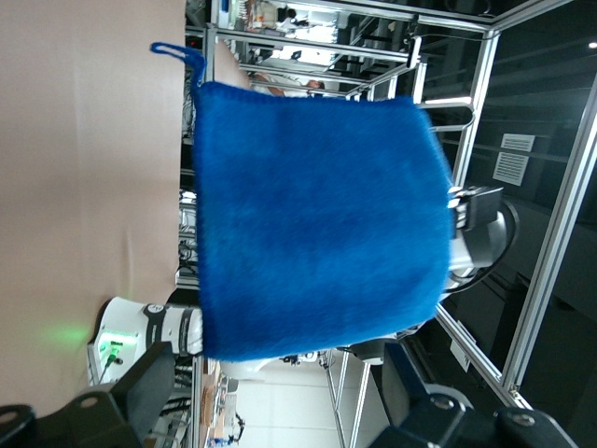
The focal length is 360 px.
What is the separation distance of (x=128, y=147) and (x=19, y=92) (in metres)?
0.404

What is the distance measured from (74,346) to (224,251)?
757 mm

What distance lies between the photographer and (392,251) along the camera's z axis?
0.189 m

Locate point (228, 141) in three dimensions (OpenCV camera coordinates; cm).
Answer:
(-3.7, -4.4, 18.2)

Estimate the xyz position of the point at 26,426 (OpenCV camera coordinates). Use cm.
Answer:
(-7.4, 5.3, 9.6)

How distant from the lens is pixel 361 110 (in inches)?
8.41

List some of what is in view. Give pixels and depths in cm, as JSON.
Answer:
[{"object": "towel", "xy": [316, 219], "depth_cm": 18.3}]

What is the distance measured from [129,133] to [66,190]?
1.021ft

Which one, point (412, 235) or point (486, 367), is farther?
point (486, 367)

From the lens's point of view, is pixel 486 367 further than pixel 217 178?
Yes

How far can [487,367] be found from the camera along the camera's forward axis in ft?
3.987

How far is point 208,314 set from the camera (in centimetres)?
16.1

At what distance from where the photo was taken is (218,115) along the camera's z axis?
0.602 ft

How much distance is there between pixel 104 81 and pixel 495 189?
2.602 ft

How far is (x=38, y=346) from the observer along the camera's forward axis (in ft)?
2.041

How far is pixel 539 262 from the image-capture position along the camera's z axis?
101.3 centimetres

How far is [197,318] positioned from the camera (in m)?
0.829

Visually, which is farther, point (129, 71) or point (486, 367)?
point (486, 367)
